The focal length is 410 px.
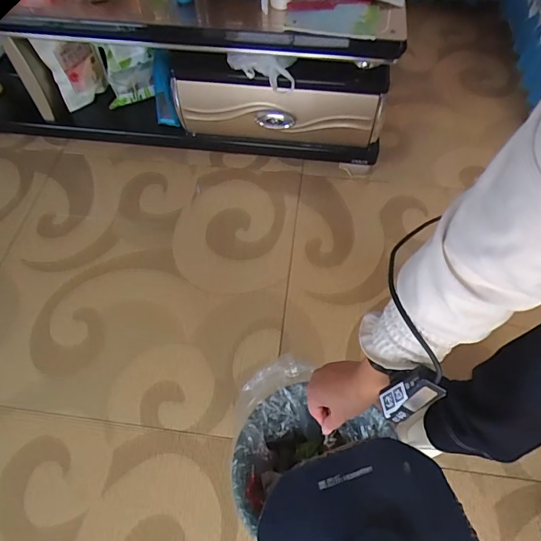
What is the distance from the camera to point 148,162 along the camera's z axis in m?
1.277

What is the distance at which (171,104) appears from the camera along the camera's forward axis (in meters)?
1.135

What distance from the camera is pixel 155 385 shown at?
3.159 feet

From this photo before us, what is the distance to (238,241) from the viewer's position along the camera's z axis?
1.170 metres

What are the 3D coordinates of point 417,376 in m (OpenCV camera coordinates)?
(0.139, 0.100, 0.390)

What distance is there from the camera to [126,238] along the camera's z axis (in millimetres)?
1153

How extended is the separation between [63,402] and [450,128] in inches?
57.73

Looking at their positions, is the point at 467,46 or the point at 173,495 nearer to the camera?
the point at 173,495

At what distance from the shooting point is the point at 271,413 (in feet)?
2.253

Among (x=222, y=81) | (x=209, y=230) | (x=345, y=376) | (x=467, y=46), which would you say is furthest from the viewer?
(x=467, y=46)

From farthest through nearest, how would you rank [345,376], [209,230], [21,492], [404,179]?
1. [404,179]
2. [209,230]
3. [21,492]
4. [345,376]

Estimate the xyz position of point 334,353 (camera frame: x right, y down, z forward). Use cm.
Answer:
(15.7, 20.3, 101.2)

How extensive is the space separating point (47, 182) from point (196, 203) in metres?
0.502

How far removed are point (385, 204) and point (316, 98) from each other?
374 millimetres

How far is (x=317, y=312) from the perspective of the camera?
3.470 feet

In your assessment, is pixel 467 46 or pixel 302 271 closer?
pixel 302 271

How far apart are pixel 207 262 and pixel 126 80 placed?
57.6 cm

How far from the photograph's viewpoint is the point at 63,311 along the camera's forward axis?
105.4 centimetres

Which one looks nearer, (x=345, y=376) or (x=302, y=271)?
(x=345, y=376)

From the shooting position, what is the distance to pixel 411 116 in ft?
4.763

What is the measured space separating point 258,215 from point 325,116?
0.330m

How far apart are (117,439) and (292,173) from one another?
0.884 metres

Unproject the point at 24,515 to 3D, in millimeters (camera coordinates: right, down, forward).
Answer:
(-496, 494, 834)
